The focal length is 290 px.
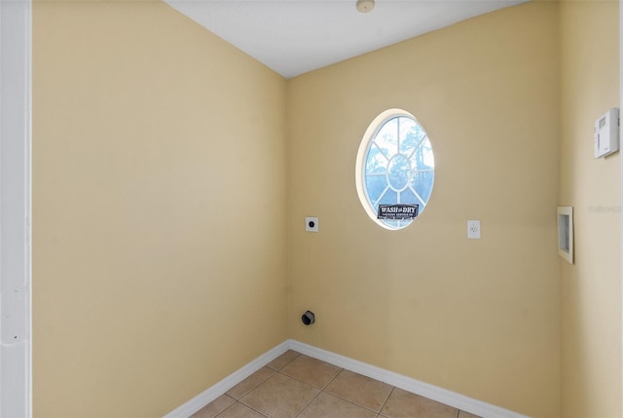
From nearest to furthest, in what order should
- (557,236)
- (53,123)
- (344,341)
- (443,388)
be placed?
(53,123)
(557,236)
(443,388)
(344,341)

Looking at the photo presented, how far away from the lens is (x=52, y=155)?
1.29 meters

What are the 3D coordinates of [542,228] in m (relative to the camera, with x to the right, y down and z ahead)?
(1.34, 0.11, 1.68)

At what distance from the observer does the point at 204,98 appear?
198 cm

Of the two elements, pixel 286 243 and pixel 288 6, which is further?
pixel 286 243

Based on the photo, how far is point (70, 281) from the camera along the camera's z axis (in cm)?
135

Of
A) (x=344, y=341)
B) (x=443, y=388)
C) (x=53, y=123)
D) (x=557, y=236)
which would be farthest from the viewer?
(x=344, y=341)

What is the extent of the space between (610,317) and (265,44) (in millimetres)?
2400

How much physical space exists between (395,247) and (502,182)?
0.80 metres

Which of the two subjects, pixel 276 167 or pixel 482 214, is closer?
pixel 482 214

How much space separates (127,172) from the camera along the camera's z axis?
1563 mm

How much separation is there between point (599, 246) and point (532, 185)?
0.73 m

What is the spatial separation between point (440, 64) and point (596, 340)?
5.66 feet

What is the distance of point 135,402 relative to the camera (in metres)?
1.59

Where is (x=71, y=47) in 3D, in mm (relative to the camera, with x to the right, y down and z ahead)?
(-1123, -756, 1356)

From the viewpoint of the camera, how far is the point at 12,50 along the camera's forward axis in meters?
0.79

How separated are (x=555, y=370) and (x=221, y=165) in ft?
7.99

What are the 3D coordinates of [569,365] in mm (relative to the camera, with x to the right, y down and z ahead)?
(1321, 801, 1481)

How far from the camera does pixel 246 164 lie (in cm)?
231

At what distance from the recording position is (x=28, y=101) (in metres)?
0.80

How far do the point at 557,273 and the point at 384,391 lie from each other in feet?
4.46

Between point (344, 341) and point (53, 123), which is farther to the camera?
point (344, 341)

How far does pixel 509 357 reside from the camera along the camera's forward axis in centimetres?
177
